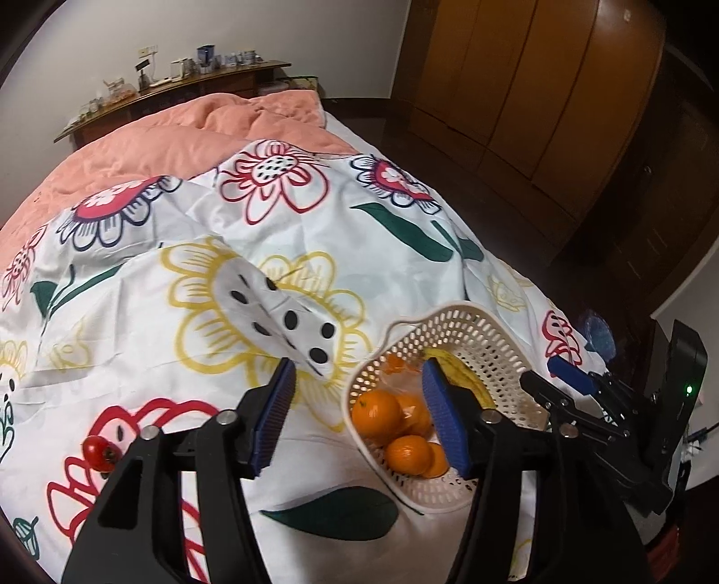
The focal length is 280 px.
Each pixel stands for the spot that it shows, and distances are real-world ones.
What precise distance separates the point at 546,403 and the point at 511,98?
1.798 meters

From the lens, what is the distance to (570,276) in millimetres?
1398

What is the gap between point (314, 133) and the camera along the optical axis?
2.258 feet

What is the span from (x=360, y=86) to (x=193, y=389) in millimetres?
3388

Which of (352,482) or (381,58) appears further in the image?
(381,58)

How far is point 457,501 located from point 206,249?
13.38 inches

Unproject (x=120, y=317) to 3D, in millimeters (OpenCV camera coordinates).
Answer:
(-202, 20, 172)

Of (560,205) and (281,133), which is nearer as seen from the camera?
(281,133)

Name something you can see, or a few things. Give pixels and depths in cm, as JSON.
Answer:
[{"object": "pink blanket", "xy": [179, 134], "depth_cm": 48.6}, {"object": "flower-print quilt", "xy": [224, 251], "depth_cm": 27.2}, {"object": "white perforated plastic basket", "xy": [483, 330], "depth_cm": 25.3}]

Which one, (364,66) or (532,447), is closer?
(532,447)

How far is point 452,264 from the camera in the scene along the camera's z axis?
35.1 cm

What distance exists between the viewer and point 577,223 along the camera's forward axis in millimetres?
1151

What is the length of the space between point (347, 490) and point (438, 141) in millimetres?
2243

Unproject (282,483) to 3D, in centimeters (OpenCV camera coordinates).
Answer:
(-4.2, 10.8, 12.8)

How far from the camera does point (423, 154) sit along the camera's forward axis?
2035 mm

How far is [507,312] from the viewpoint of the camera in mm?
348

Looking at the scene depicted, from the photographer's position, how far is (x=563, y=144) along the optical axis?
1.027m

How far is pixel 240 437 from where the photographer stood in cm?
7.3
